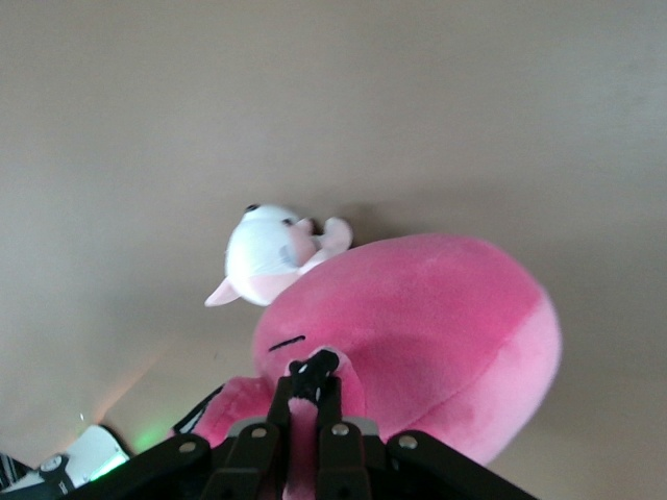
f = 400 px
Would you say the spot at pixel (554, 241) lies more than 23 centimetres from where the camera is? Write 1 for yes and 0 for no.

1

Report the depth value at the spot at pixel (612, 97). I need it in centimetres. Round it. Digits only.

39

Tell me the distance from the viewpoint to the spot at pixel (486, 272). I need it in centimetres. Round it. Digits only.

22

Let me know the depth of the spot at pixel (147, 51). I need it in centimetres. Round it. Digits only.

63

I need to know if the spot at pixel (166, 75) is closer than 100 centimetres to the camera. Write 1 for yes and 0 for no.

1

